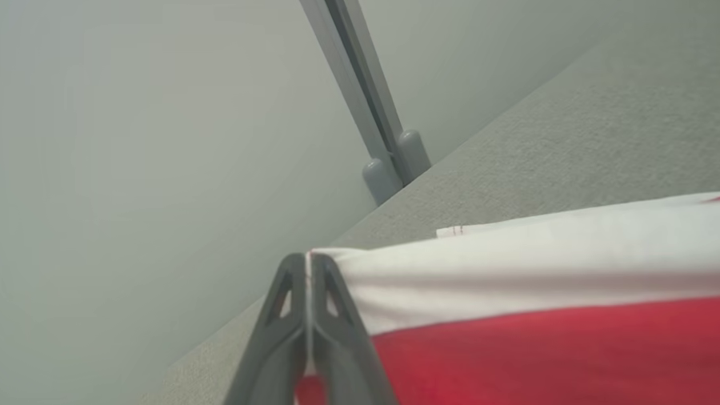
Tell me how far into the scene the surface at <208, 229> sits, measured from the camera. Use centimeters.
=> About 54.9 cm.
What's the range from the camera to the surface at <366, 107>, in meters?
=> Close to 0.597 m.
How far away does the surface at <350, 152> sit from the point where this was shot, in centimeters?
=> Approximately 61.4 cm.
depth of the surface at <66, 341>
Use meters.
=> 0.513 m from the camera.
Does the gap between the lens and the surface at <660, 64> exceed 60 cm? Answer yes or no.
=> No
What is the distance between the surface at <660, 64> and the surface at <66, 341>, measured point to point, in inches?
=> approx 30.1 in
